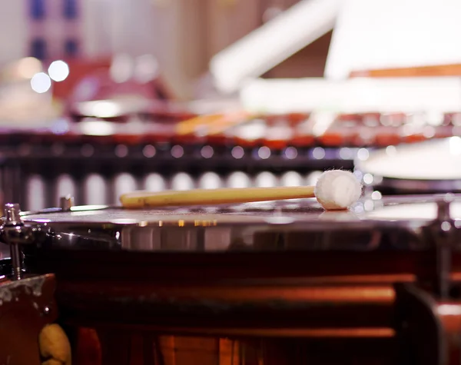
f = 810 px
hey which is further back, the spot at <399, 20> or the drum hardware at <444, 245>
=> spot at <399, 20>
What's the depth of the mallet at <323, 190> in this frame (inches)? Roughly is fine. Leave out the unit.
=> 35
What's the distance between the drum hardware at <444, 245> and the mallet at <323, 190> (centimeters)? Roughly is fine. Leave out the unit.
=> 15
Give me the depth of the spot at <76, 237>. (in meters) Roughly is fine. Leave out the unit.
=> 0.86
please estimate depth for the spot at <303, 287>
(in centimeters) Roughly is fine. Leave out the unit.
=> 85
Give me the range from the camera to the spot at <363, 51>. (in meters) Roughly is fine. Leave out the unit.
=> 1.14
